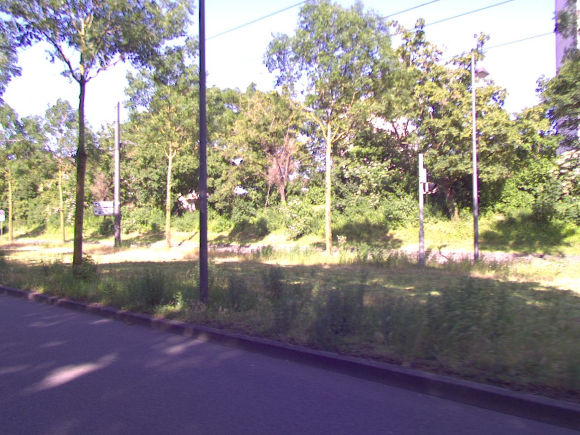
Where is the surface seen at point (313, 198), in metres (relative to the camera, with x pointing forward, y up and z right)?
(35.86, 1.40, 1.78)

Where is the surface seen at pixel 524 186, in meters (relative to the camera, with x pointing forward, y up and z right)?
(25.02, 1.60, 12.26)

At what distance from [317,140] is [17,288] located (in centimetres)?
3040

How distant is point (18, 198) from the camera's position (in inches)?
2410

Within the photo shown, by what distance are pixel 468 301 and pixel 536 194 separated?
20.1m

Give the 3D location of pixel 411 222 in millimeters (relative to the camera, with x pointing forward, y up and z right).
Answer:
(27400, -260, 6952)

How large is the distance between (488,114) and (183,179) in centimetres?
2365

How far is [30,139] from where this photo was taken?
3637cm

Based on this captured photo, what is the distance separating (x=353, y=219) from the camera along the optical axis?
29947 millimetres

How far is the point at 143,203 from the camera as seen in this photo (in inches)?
1832

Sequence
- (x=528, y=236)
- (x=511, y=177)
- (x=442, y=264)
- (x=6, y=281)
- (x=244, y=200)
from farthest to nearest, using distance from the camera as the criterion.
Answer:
(x=244, y=200), (x=511, y=177), (x=528, y=236), (x=442, y=264), (x=6, y=281)

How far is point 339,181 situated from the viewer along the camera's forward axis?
3142 cm

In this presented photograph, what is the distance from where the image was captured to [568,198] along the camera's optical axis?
74.3 ft

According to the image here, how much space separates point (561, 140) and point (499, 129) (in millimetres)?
6709

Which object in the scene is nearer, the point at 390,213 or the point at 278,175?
the point at 390,213

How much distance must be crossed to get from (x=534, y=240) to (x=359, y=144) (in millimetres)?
15198

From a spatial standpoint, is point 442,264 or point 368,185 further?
point 368,185

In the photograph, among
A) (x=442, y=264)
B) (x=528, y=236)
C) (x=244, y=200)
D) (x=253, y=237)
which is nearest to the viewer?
(x=442, y=264)

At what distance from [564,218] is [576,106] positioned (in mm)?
6555

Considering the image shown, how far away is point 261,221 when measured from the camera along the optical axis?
113 ft

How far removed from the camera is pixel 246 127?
130 ft

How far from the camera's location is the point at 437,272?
41.9 ft

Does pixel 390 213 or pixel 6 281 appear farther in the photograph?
pixel 390 213
